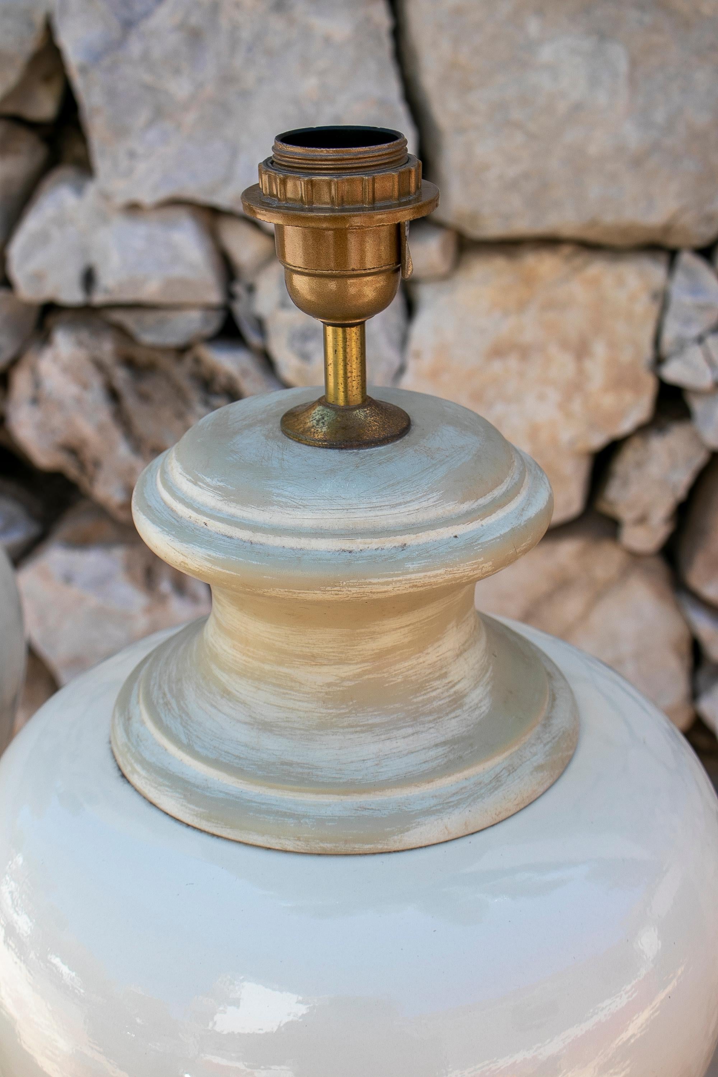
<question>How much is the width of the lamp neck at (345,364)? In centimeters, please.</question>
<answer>The true width of the lamp neck at (345,364) is 1.1 cm.</answer>
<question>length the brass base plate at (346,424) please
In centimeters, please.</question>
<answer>Measured end to end, the brass base plate at (346,424) is approximately 3.6 cm.</answer>
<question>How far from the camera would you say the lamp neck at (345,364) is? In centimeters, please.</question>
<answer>Seen from the camera, the lamp neck at (345,364) lies at a depth of 44.7 cm.</answer>
